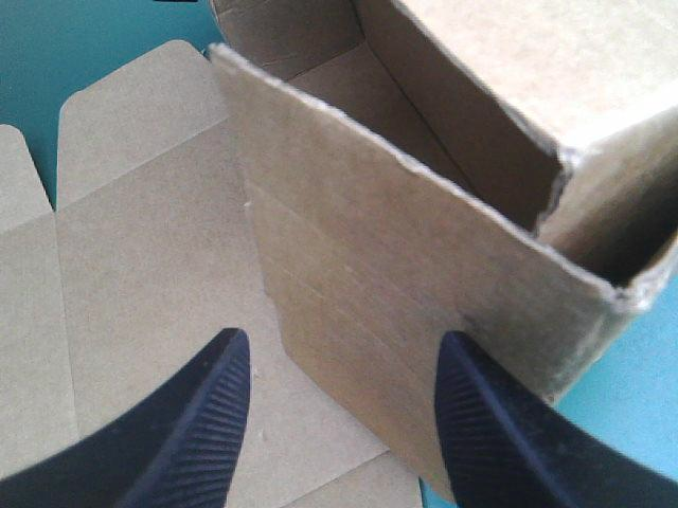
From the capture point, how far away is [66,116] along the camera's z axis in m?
0.466

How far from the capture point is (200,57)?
45.2 cm

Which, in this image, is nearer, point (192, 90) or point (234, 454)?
point (234, 454)

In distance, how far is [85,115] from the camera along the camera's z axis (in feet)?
1.507

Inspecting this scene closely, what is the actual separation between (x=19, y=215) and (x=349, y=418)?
32.1 centimetres

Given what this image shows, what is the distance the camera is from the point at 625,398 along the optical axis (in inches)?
9.66

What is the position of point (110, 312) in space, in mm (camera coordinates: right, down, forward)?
(-152, 56, 354)

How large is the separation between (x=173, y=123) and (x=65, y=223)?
113 millimetres

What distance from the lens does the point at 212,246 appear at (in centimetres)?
35.6

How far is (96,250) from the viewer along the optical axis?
384 mm

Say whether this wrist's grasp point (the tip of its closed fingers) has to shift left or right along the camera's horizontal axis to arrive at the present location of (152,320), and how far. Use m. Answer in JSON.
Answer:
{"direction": "left", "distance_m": 0.122}

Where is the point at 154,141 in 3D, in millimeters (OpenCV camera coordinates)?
(-147, -70, 420)

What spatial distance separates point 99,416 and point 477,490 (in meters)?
0.290

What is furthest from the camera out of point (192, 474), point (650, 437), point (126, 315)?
point (126, 315)

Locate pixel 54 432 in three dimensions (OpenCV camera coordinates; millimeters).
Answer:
(-173, 124, 323)

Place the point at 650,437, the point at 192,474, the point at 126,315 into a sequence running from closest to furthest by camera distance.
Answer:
the point at 192,474
the point at 650,437
the point at 126,315

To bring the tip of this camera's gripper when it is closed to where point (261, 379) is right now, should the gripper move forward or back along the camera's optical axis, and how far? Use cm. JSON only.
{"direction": "forward", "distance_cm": 17.8}

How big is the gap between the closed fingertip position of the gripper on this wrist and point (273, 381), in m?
0.187

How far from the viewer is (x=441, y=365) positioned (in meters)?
0.116

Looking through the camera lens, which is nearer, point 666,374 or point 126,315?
point 666,374

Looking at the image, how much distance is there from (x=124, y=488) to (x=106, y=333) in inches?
12.40

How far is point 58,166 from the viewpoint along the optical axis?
439 millimetres

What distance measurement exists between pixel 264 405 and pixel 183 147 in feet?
0.701

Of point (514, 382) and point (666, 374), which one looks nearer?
point (514, 382)

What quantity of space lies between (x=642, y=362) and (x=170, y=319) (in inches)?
10.53

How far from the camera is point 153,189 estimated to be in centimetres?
39.6

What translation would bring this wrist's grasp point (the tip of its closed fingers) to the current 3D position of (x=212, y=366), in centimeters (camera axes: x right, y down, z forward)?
(-2.5, -0.7, -2.5)
